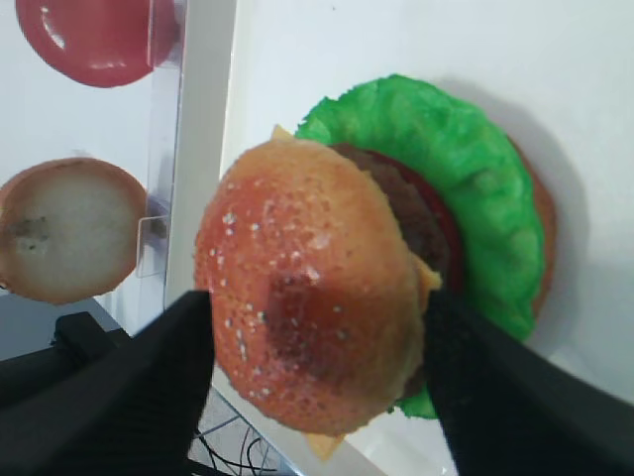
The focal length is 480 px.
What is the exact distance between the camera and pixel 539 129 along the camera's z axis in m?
0.16

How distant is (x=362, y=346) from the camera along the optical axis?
0.12m

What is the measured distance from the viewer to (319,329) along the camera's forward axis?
124 millimetres

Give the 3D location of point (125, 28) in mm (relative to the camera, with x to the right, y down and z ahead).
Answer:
(-106, -106, 266)

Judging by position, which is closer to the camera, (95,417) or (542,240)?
(95,417)

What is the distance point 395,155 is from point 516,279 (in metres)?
0.06

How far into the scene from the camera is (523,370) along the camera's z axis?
8.1cm

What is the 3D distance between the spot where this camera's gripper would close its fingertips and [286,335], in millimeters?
12

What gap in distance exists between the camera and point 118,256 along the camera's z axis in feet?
1.05

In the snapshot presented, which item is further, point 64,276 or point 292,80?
point 64,276

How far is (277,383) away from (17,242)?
219mm

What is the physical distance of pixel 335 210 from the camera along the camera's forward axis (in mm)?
125

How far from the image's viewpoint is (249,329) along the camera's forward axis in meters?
0.14

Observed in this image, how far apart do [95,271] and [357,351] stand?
0.24 metres

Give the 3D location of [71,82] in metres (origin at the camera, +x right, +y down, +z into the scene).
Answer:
(-0.215, -0.121, 0.423)

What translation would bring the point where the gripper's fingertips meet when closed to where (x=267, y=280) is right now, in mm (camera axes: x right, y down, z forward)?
(-14, -9, 9)

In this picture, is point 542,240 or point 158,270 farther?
point 158,270

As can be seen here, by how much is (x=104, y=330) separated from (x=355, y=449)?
1.082 ft

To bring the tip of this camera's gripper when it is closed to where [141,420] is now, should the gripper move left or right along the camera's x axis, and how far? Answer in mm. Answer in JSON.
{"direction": "left", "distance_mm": 28}

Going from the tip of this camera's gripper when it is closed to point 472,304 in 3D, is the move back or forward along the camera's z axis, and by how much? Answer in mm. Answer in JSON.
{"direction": "forward", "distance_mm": 31}

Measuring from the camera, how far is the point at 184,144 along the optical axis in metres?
0.27

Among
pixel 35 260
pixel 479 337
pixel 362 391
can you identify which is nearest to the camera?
pixel 479 337

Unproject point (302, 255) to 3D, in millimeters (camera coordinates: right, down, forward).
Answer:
(-5, 9, 125)

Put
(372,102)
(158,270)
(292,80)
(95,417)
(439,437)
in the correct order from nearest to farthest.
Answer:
(95,417), (372,102), (439,437), (292,80), (158,270)

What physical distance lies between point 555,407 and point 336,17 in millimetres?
184

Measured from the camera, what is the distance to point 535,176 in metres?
0.16

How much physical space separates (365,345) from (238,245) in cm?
4.6
